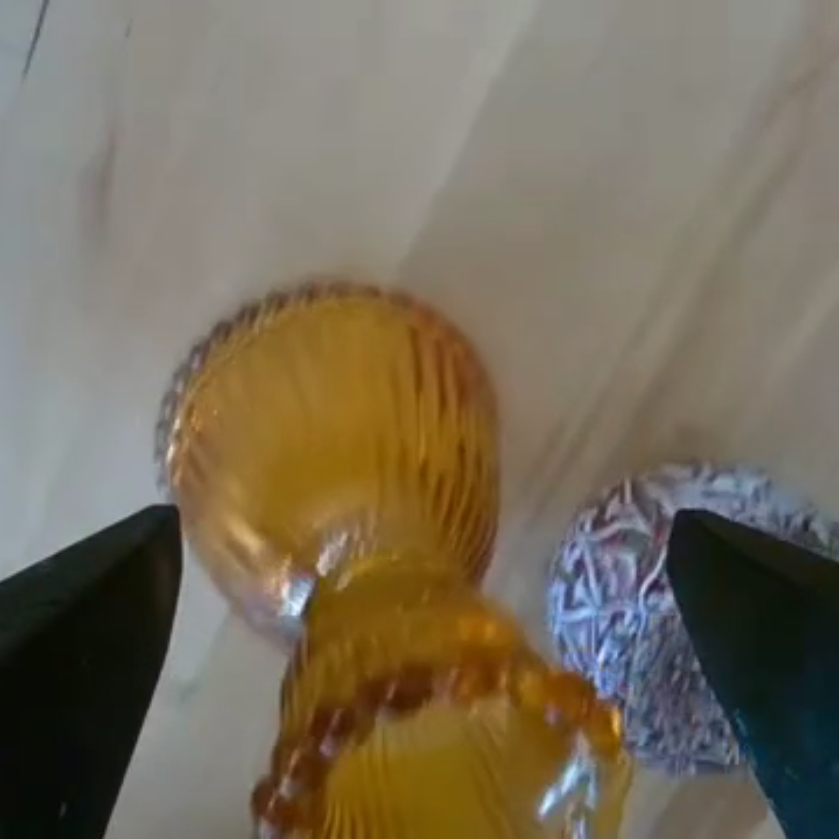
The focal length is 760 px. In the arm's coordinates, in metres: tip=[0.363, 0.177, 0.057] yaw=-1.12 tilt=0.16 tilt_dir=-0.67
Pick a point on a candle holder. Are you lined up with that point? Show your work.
Candle holder: at (327, 418)
Spot straight below the gripper: (432, 558)
Offset right in the image ≈ -0.014 m
Offset up in the image ≈ 0.015 m
Image right, in the arm's axes = (cos(yaw), sin(yaw)) = (cos(-1.12), sin(-1.12)) = (0.436, -0.900)
Image up, in the arm's axes = (-sin(yaw), cos(yaw)) = (0.900, 0.436)
Move = offset right * image right + offset up * image up = -0.014 * (0.436, -0.900) + 0.015 * (0.900, 0.436) = (0.007, 0.019) m
New position = tip + move = (0.363, 0.177) + (0.007, 0.019) = (0.370, 0.196) m
Length of the move = sqrt(0.007^2 + 0.019^2) = 0.02025 m
Lined up (within 0.02 m)? 0.02025 >= 0.02, so no
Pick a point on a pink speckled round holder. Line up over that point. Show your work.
Pink speckled round holder: at (614, 607)
Spot straight below the gripper: (432, 558)
Offset right in the image ≈ 0.040 m
Offset up in the image ≈ -0.024 m
Image right, in the arm's axes = (cos(yaw), sin(yaw)) = (cos(-1.12), sin(-1.12)) = (0.436, -0.900)
Image up, in the arm's axes = (-sin(yaw), cos(yaw)) = (0.900, 0.436)
Move = offset right * image right + offset up * image up = 0.040 * (0.436, -0.900) + (-0.024) * (0.900, 0.436) = (-0.004, -0.046) m
New position = tip + move = (0.363, 0.177) + (-0.004, -0.046) = (0.359, 0.131) m
Length of the move = sqrt((-0.004)^2 + (-0.046)^2) = 0.046 m
Lined up before the move (within 0.02 m)? 0.046 >= 0.02, so no
